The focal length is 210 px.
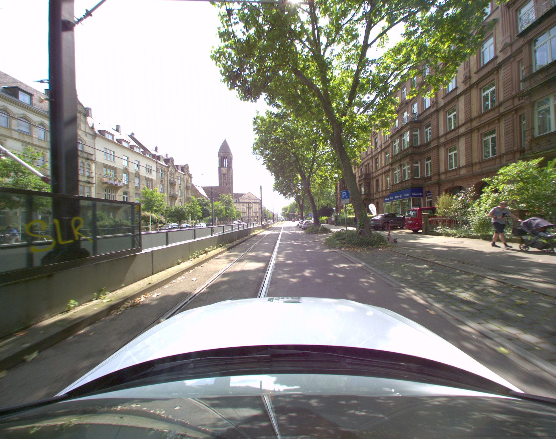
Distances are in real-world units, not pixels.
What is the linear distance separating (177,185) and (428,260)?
64478mm

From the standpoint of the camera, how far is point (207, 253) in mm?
9108

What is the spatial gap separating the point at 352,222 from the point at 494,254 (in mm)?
24265

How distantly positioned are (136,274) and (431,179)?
27.1m

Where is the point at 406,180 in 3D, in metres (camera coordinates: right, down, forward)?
(14.85, -4.49, 24.80)

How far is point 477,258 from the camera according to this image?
661cm

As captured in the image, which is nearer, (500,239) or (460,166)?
(500,239)

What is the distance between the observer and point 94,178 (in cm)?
3335

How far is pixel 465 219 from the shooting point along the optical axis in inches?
495

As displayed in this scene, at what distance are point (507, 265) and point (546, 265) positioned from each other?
0.82 m

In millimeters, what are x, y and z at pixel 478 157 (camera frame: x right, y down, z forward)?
(16262, -5011, 17256)

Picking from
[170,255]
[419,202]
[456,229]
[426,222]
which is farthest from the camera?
[419,202]

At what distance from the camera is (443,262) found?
20.5 feet

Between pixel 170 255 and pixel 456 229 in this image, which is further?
pixel 456 229

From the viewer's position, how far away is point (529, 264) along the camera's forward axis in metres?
5.61

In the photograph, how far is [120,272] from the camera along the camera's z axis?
14.4 feet

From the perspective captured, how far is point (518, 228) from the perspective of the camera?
303 inches

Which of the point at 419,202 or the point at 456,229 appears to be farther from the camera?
the point at 419,202

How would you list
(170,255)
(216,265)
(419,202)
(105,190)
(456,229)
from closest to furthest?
1. (170,255)
2. (216,265)
3. (456,229)
4. (419,202)
5. (105,190)

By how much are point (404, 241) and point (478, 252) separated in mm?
3778

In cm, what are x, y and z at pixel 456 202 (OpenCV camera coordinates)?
(1140, -105, 1357)

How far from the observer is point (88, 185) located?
103 ft

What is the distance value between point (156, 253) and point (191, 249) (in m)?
2.14
